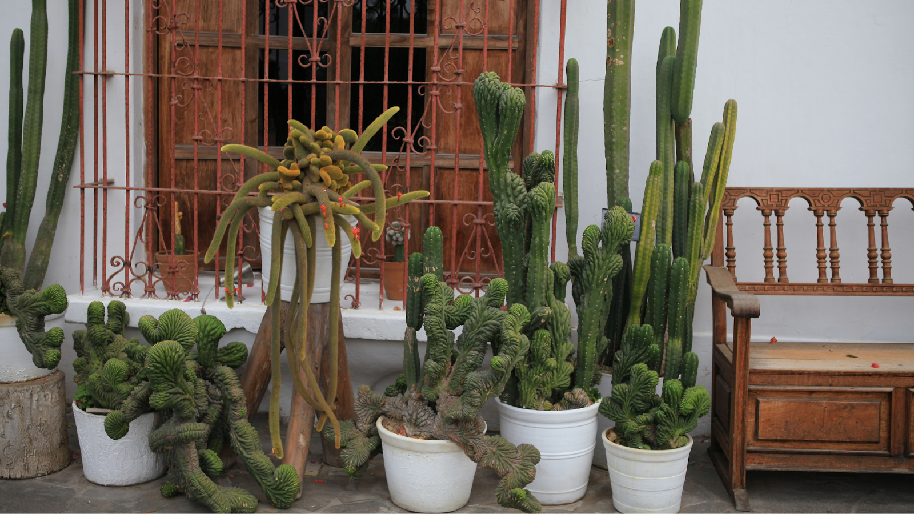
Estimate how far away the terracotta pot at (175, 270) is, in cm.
353.5
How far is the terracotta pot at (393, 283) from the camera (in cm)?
360.5
